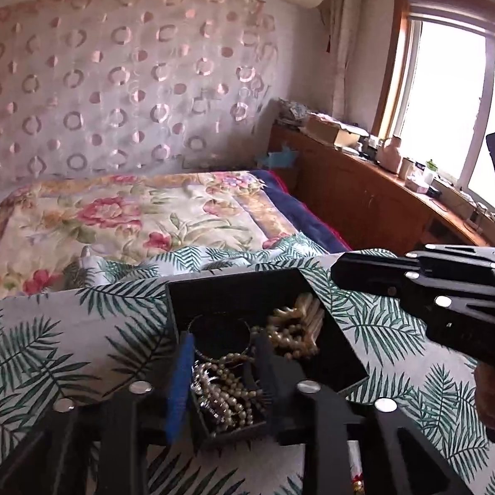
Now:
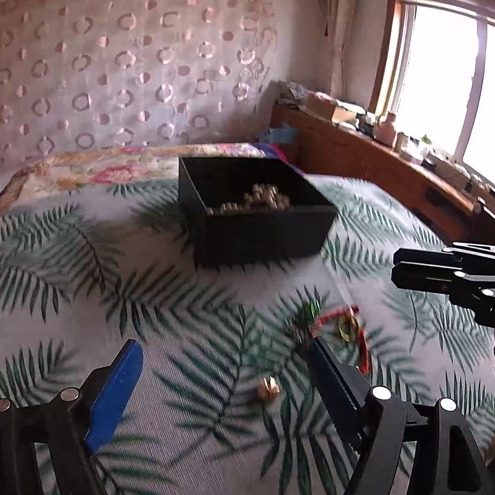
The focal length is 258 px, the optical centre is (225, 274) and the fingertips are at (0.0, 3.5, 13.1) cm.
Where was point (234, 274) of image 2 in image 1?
[239, 455]
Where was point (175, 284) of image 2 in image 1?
[174, 471]
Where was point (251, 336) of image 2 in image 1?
out of view
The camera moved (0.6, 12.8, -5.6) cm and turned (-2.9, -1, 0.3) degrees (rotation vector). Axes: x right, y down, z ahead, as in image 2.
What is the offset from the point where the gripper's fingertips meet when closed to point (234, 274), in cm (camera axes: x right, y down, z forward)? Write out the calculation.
Match in image 1: (239, 455)
Lens distortion: too large to triangulate
Depth by eye ≈ 22.2 cm
Right of the camera = (x - centre x) × depth / focal length = (234 - 225) × 22.2 / 258 = 0.8 cm
Down from the camera = (y - centre y) × depth / focal length = (274 - 274) × 22.2 / 258 = 0.0 cm
From the fingertips = (right, down, depth) - fingertips = (0.8, 0.0, 22.2) - (0.0, 3.5, 13.1) = (0.8, -3.5, 9.1) cm
Would the fingertips close on that exact spot? no
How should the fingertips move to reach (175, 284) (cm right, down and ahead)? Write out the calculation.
Match in image 1: (174, 471)
Lens distortion: too large to triangulate
Depth by eye ≈ 20.6 cm
Right of the camera = (x - centre x) × depth / focal length = (175 - 225) × 20.6 / 258 = -4.0 cm
Down from the camera = (y - centre y) × depth / focal length = (284 - 274) × 20.6 / 258 = 0.8 cm
From the fingertips = (right, down, depth) - fingertips = (-4.0, 0.8, 20.6) - (0.0, 3.5, 13.1) = (-4.0, -2.7, 7.5) cm
Would the fingertips close on that exact spot? no
